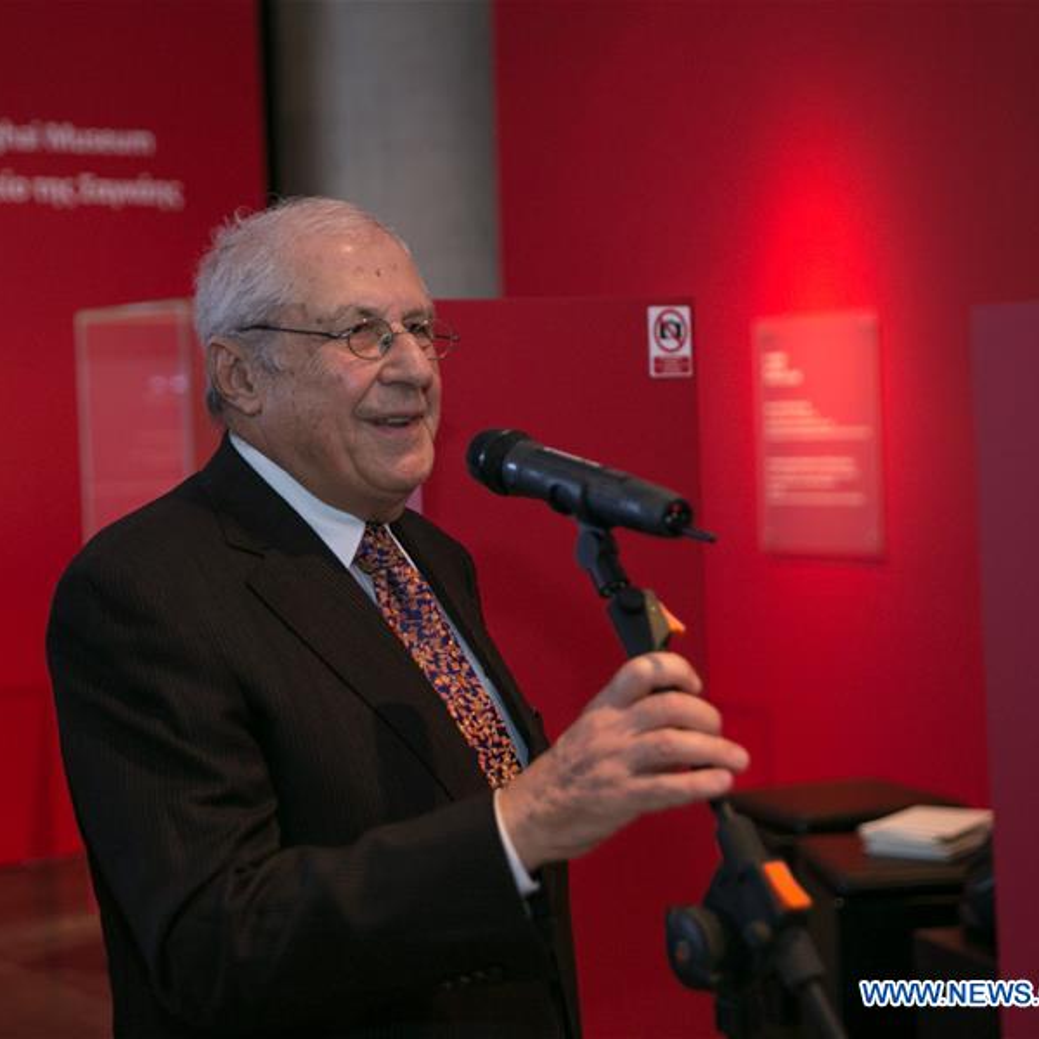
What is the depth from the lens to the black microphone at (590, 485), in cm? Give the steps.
Edge pixels: (467, 451), (716, 538)
Actual size parallel to the image plane ≈ 21.8 cm
Size in pixels = √((716 − 467)² + (538 − 451)²) = 264 px
Focal length ≈ 1800 px
Distance = focal length × actual size ÷ size in pixels = 1800 × 21.8 ÷ 264 = 148.6 cm
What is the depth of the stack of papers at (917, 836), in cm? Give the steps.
Edge pixels: (857, 829), (989, 835)
Actual size parallel to the image plane ≈ 29.4 cm
Size in pixels = √((989 − 857)² + (835 − 829)²) = 132 px
Distance = focal length × actual size ÷ size in pixels = 1800 × 29.4 ÷ 132 = 400.9 cm
